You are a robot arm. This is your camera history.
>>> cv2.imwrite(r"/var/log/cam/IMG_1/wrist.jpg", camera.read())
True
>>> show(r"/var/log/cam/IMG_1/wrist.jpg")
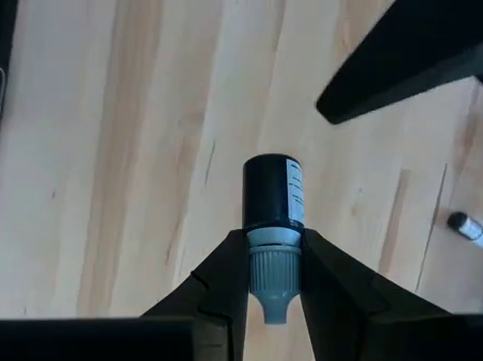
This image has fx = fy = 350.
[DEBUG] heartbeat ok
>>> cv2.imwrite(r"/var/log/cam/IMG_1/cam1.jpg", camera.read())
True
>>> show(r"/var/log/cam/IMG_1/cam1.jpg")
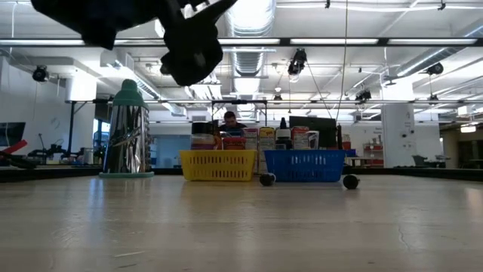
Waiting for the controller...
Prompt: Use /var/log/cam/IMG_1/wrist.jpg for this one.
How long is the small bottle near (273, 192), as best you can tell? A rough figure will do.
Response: Maybe 47 millimetres.

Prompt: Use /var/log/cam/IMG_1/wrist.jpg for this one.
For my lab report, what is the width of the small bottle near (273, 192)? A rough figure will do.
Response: Best guess: 14 millimetres.

